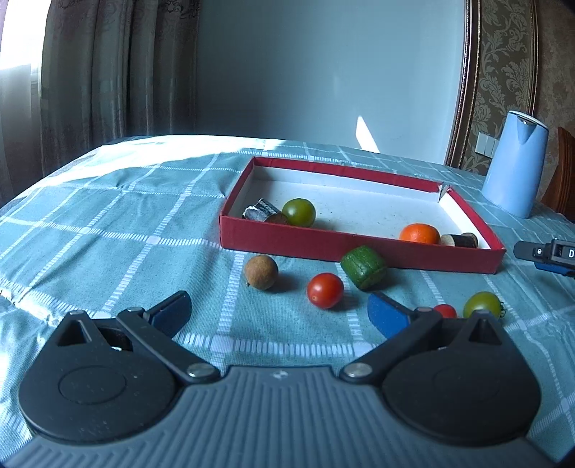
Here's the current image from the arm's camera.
Cropping away the lower part of the picture bit by bit, which of the red tomato seen at (x=324, y=290) or the green tomato seen at (x=298, y=211) is the last to remain? Answer in JSON. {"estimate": "the green tomato"}
In a copy of this image mirrored top-to-bottom, is the green tomato seen at (x=298, y=211) to the left or right of the worktop seen at (x=108, y=230)? Answer in JSON. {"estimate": "right"}
In a horizontally flipped copy of this photo, is the worktop seen at (x=108, y=230) to the left or right of the red tomato seen at (x=324, y=290)? Answer in JSON. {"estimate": "right"}
